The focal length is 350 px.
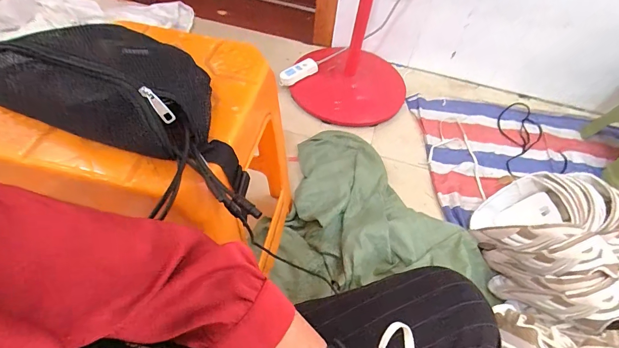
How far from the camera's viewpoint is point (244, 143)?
18.70 inches

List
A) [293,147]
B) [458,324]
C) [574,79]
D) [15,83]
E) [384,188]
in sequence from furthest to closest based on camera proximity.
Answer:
[574,79] > [293,147] > [384,188] > [15,83] > [458,324]

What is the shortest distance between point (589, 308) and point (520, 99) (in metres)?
0.868

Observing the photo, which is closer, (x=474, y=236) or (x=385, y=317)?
(x=385, y=317)

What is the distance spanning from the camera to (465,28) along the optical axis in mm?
1221

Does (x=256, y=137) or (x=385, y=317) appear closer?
(x=385, y=317)

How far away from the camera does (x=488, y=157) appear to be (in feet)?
3.680

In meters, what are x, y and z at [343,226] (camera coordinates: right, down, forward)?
(0.087, 0.133, 0.898)

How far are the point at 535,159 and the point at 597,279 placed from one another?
0.561m

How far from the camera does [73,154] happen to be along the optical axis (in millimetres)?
402

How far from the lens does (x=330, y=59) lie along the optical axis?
1.302 metres

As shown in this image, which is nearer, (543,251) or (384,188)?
(543,251)

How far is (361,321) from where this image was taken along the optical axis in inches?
14.40

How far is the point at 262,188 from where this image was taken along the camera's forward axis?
95.9 cm

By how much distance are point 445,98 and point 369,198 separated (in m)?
0.563

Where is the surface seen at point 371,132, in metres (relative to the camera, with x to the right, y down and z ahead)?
(0.206, -0.137, 1.179)

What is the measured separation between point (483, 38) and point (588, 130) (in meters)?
0.477

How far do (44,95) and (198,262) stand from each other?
0.297m

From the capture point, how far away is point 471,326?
0.353m

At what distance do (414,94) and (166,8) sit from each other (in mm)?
1719

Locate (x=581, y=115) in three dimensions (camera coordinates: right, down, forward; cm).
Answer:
(97.1, -20.8, 125.8)

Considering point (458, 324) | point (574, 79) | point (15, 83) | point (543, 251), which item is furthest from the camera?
point (574, 79)

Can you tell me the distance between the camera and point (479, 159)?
3.641ft
